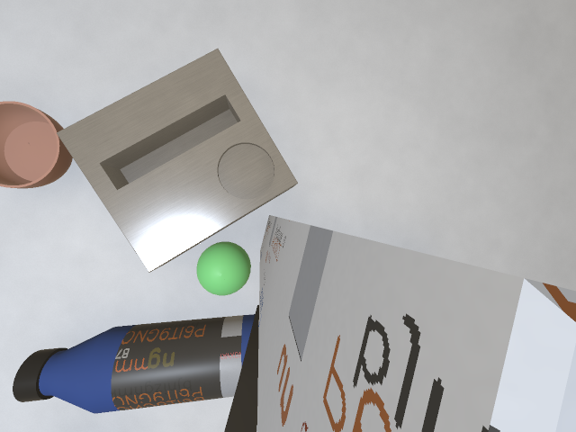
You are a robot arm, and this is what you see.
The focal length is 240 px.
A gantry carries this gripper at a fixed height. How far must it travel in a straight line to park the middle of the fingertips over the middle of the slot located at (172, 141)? 12 centimeters
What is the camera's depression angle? 84°
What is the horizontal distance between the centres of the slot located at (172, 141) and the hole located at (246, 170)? 5 centimeters
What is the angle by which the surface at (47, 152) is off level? 0°
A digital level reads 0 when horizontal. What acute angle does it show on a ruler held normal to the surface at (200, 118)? 0°
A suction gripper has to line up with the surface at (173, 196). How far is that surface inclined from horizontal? 0°
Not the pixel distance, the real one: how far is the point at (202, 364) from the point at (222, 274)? 6 centimeters
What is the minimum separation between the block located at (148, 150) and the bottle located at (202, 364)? 4 centimeters
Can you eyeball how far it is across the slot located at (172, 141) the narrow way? 2 centimeters
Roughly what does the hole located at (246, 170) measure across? 4 centimeters
